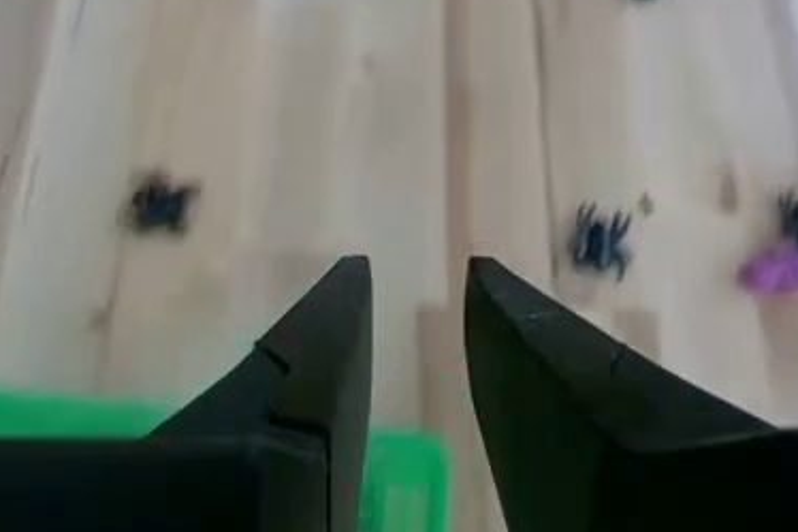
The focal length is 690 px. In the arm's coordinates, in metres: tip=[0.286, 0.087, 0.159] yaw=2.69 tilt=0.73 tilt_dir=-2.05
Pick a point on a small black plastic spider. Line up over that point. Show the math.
Small black plastic spider: pixel (600, 251)
Going straight down, the gripper lands at: (381, 384)
Gap right in the image ~ 0.092 m
Gap up in the image ~ 0.053 m
Image right, in the arm's axes = (cos(yaw), sin(yaw)) = (cos(2.69), sin(2.69)) = (-0.900, 0.436)
Image up, in the arm's axes = (-sin(yaw), cos(yaw)) = (-0.436, -0.900)
Move = gap right * image right + gap up * image up = 0.092 * (-0.900, 0.436) + 0.053 * (-0.436, -0.900) = (-0.106, -0.008) m
New position = tip + move = (0.286, 0.087) + (-0.106, -0.008) = (0.180, 0.079) m
Length of the move = sqrt((-0.106)**2 + (-0.008)**2) = 0.106 m
Already lined up (within 0.02 m)? 0.106 >= 0.02, so no
